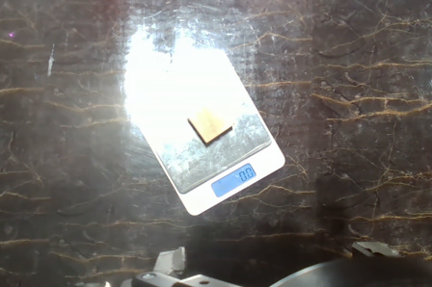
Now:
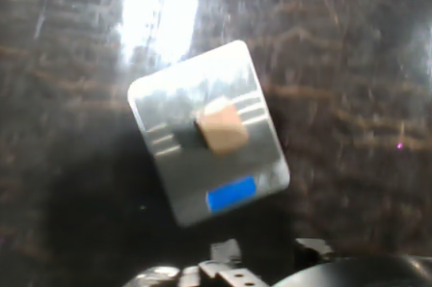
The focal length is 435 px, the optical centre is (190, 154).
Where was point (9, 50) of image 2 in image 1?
[28, 88]
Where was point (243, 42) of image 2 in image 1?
[222, 51]
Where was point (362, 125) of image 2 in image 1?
[345, 104]
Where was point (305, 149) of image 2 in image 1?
[295, 134]
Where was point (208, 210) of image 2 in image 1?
[213, 199]
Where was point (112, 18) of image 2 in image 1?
[108, 50]
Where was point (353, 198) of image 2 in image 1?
[351, 174]
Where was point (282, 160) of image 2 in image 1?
[273, 145]
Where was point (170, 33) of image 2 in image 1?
[157, 52]
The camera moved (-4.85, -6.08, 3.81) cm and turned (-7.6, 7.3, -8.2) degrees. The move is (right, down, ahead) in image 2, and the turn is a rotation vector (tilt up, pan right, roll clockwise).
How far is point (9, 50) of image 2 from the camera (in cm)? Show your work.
Same point in image 1: (28, 88)
Lens distortion: small
Without the rotation = (28, 88) rotated by (7.6, -7.3, 8.2) degrees = (-29, -7)
Shift in y = -7 - 50 = -57 px
Pixels from centre = -7 - 154 = -161 px
Depth = (focal length · move down - pixels from centre · move ahead) / shift = (435 · (-6.08) - (-161) · 3.81) / (-57) = (-2644.8 - (-613.41)) / (-57) = -2031.39 / (-57) = 35.6 cm
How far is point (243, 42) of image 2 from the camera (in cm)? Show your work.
Same point in image 1: (222, 51)
Lens distortion: small
Without the rotation = (222, 51) rotated by (7.6, -7.3, 8.2) degrees = (186, -10)
Shift in x = 186 - 243 = -57 px
Pixels from centre = 186 - 190 = -4 px
Depth = (focal length · move right - pixels from centre · move ahead) / shift = (435 · (-4.85) - (-4) · 3.81) / (-57) = (-2109.75 - (-15.24)) / (-57) = -2094.51 / (-57) = 36.7 cm
